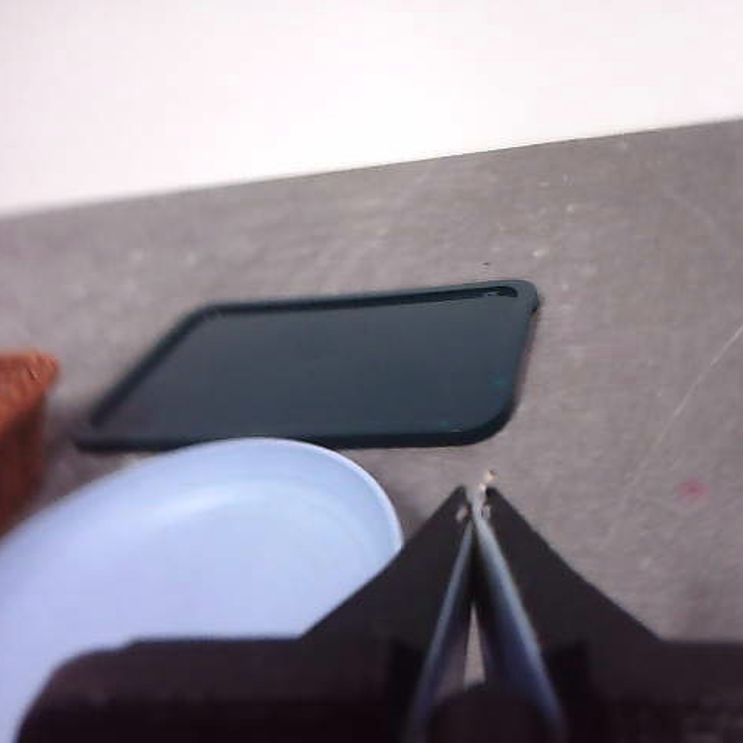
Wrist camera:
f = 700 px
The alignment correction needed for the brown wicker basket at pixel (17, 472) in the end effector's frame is 0.236 m to the left and 0.108 m down.
